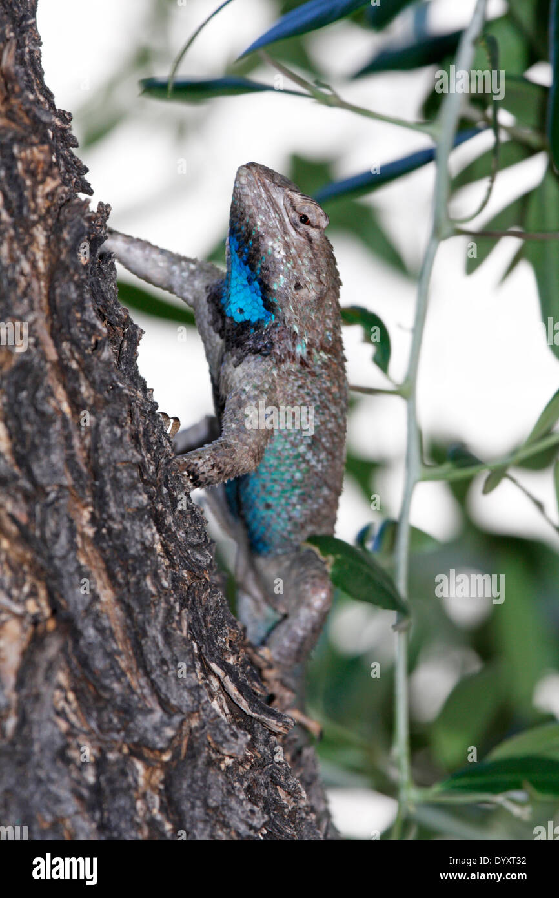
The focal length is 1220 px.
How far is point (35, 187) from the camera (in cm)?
13.3
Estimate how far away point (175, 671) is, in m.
0.141
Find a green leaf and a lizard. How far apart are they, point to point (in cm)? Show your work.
Green leaf: at (386, 172), depth ≈ 20.6 cm
Lizard: at (264, 405), depth ≈ 18.8 cm
Offset in the image plane ≈ 4.5 cm
Depth offset = 20.6 − 18.8 = 1.8 cm
Distance = √(offset in the image plane² + depth offset²) = √(4.5² + 1.8²) = 4.8 cm
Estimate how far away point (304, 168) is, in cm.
27.0
